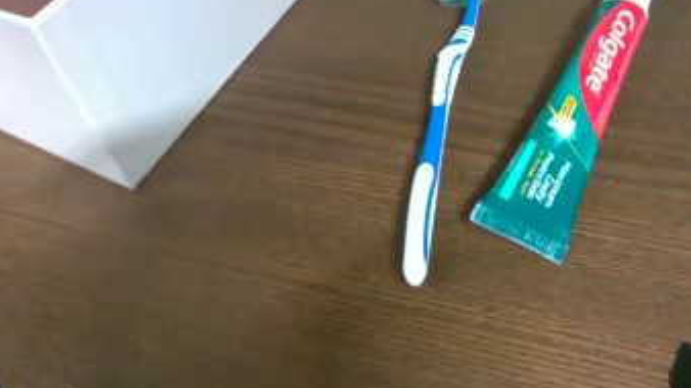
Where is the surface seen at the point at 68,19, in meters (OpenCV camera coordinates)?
(-0.093, -0.058, 0.214)

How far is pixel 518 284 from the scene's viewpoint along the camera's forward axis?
0.768 ft

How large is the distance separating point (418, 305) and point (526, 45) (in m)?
0.139

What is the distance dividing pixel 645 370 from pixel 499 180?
77mm

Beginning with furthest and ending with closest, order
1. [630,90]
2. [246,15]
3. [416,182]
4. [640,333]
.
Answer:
[246,15]
[630,90]
[416,182]
[640,333]

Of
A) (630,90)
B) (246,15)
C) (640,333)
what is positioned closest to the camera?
(640,333)

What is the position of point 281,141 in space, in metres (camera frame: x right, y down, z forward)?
(-0.028, -0.023, 0.285)

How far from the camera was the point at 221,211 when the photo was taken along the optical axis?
26.7cm

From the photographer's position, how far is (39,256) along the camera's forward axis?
0.264 metres

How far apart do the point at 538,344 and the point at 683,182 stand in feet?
0.286

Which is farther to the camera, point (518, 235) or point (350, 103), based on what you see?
point (350, 103)

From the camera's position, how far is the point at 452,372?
21.9 cm

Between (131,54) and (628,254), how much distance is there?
7.67 inches

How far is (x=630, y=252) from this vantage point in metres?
0.237

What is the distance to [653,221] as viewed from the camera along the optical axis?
24.3 cm

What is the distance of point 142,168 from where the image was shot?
0.914 feet

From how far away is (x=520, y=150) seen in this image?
25.2 centimetres

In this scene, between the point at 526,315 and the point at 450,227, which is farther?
the point at 450,227

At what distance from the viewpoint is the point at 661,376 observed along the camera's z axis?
211 millimetres

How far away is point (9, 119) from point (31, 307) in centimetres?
9.2

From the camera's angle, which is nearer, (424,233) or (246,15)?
(424,233)

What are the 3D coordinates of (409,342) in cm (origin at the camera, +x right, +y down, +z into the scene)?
(2.1, 4.9, 22.6)
